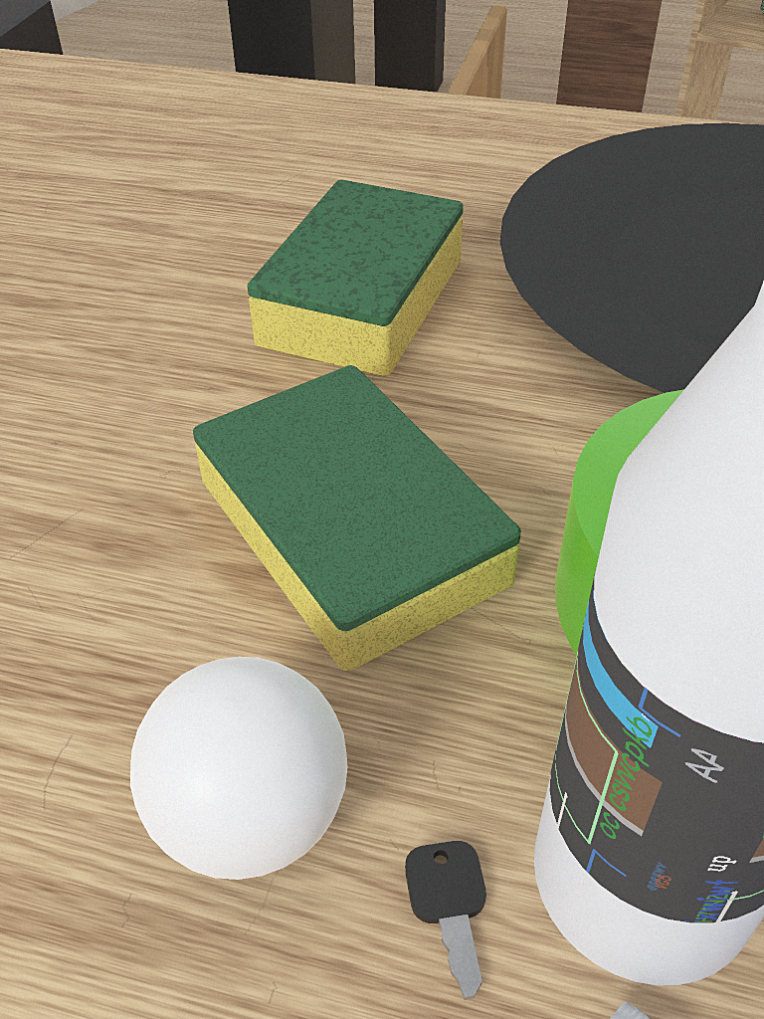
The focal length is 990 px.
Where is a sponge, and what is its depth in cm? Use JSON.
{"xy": [357, 276], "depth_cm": 41.7}
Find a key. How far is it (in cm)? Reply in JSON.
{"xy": [450, 903], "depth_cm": 26.0}
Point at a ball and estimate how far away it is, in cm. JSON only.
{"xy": [238, 767], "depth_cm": 23.4}
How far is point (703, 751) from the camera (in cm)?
17.4
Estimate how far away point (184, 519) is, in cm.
36.4
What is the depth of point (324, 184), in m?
0.540
